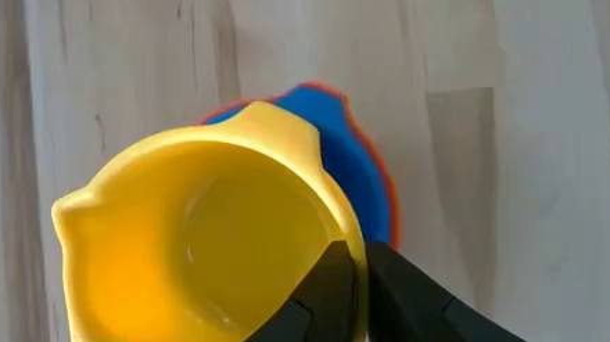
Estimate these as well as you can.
Input: In this image, which is closer: the yellow cup near <200, 244> or the point at <420, 74>?
Output: The yellow cup near <200, 244>
Input: how far apart the yellow cup near <200, 244> and the point at <503, 0>
Spell it out.
Output: Eighteen centimetres
Input: What's the distance from my viewpoint to the point at <99, 36>? Spell it out.
Output: Twenty-two centimetres
